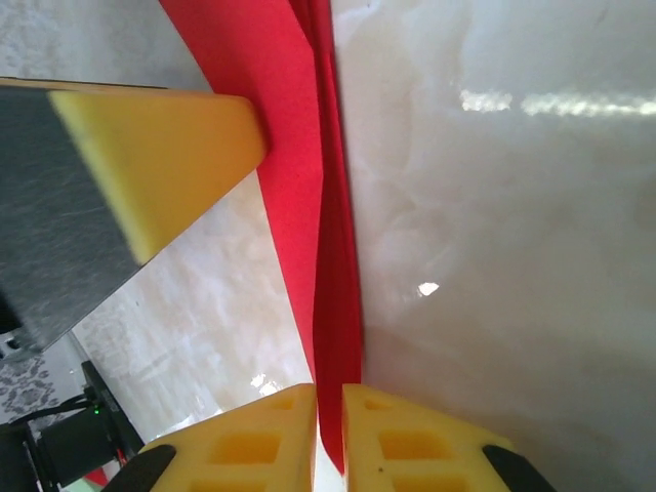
(1) How much farther from the viewer is the surface at 346,277 than the surface at 503,28? No need to be exact.
Solution: 3 centimeters.
(2) Can you measure the surface at 346,277 to the surface at 289,276? No need to be exact.
Solution: Best guess: 2 centimeters.
(3) Estimate the extra distance from the camera to the surface at 85,426 compared with the surface at 568,333. No need to be exact.
Solution: It's 34 centimeters deeper.
(4) The surface at 289,276: how much farther than the surface at 570,254? No need to be exact.
Solution: 5 centimeters farther.
(5) From the camera, how far is the surface at 287,440? No need to be exact.
Solution: 7 centimeters or so.
